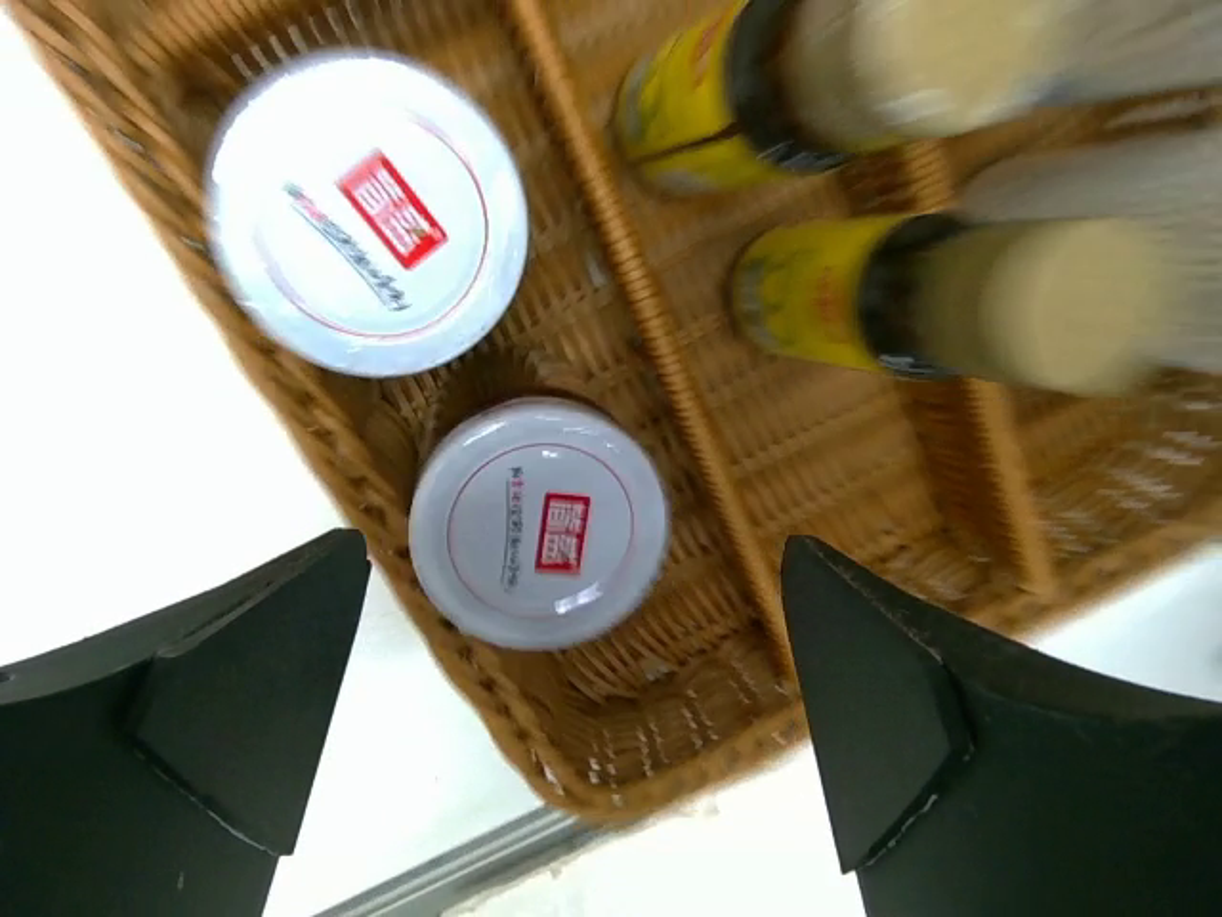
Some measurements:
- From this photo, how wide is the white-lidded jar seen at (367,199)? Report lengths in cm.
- 6.1cm
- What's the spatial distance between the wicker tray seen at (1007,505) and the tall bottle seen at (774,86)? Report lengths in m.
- 0.176m
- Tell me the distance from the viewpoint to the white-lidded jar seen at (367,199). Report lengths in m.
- 0.147m
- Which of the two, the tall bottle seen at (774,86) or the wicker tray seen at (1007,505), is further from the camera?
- The wicker tray
